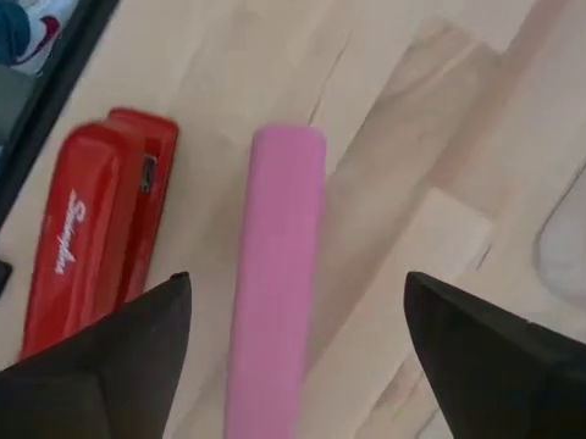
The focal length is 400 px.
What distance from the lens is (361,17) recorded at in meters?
0.21

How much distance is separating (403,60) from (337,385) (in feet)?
0.61

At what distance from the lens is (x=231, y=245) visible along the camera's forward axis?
0.22 meters

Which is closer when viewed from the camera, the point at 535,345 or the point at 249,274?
the point at 535,345

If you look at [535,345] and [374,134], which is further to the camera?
[374,134]

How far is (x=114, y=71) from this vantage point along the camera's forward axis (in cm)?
21.0

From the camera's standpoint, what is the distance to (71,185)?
156mm

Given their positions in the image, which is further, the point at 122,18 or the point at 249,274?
the point at 122,18

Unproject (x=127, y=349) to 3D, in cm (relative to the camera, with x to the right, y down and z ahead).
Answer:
(-2.8, 2.2, 6.4)

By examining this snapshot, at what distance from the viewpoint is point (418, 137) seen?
0.22m

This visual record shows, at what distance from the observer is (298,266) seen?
15.6 centimetres

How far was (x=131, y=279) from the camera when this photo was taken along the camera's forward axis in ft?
0.67

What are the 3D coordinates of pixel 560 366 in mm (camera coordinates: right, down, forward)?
(41, 23, 63)

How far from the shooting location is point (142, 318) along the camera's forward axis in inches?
2.84

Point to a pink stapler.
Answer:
[274,281]

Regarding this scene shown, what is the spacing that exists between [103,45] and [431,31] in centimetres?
17.8

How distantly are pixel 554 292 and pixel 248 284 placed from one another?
0.18 meters

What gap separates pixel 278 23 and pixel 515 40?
0.419 ft
